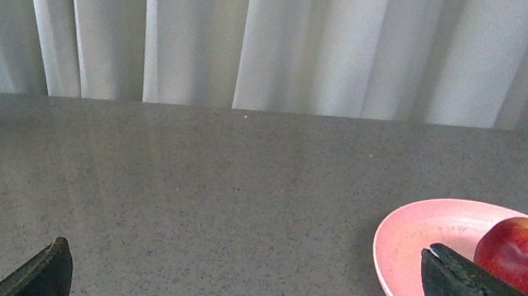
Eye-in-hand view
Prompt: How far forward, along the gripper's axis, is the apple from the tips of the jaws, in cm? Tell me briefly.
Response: Roughly 19.5 centimeters ahead of the tips.

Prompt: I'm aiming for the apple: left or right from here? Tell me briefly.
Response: Should be right.

